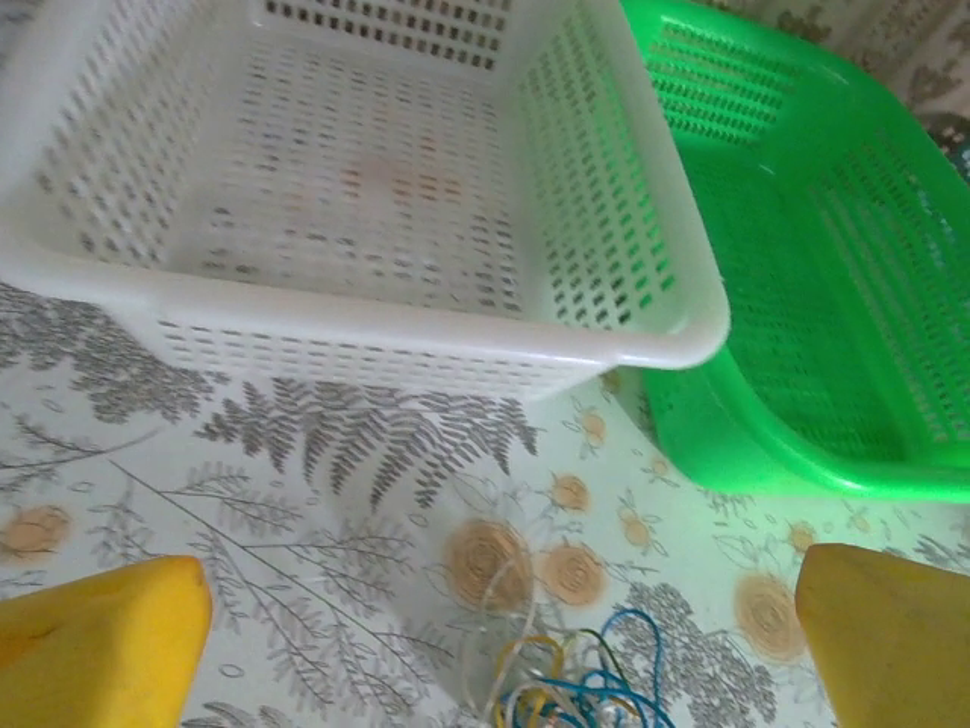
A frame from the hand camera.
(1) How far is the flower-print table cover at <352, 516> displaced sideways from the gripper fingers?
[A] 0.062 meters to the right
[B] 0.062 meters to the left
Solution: [B] 0.062 meters to the left
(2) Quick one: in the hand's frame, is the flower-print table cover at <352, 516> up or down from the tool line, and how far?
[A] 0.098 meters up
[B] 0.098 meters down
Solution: [B] 0.098 meters down
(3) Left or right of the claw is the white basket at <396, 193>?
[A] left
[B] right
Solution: [A] left
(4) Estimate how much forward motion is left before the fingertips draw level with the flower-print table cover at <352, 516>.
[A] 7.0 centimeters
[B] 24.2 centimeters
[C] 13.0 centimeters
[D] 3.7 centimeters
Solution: [C] 13.0 centimeters
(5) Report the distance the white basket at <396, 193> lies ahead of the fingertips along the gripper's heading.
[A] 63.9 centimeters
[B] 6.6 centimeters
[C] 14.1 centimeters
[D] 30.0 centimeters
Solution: [D] 30.0 centimeters
